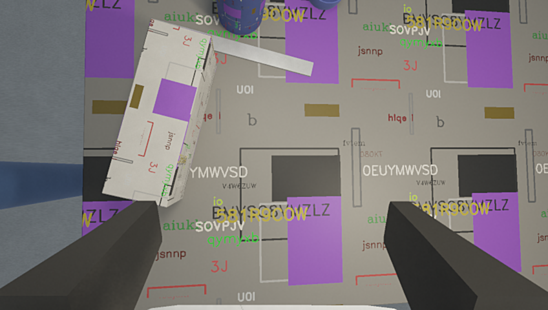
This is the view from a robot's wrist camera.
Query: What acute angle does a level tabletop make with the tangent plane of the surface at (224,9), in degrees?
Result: about 90°
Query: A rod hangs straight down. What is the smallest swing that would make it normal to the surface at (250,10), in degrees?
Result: about 90°
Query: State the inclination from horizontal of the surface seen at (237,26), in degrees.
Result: about 90°
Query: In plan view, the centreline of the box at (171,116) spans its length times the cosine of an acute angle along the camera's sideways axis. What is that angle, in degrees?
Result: about 76°
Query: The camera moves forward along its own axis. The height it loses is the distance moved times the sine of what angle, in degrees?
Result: about 82°
